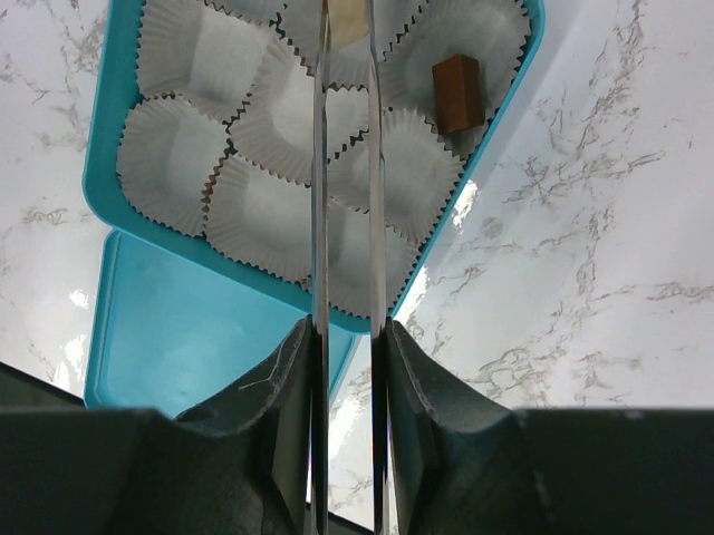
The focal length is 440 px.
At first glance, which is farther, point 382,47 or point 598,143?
point 598,143

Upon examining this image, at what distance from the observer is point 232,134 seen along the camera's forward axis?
240mm

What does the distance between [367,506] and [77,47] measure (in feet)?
1.297

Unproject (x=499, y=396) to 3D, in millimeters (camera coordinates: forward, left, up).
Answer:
(309, -103, -91)

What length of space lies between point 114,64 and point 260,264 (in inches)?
5.00

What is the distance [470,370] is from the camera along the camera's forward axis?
0.998 feet

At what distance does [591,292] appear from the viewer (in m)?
0.271

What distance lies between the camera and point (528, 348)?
0.292m

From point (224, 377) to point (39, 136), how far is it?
8.30 inches

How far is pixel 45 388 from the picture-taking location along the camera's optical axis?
14.61 inches

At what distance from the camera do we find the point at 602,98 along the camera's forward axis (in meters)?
0.232

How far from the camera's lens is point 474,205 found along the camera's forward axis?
26.3 cm

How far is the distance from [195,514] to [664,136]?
0.924ft

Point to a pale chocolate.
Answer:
(350,23)

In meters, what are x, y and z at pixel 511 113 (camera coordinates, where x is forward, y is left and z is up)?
(0.242, -0.087, 0.087)

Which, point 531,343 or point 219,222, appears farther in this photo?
point 531,343

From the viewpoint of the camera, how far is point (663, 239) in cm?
25.3

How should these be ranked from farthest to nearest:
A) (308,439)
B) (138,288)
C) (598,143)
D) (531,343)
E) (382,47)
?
(138,288) → (531,343) → (598,143) → (382,47) → (308,439)
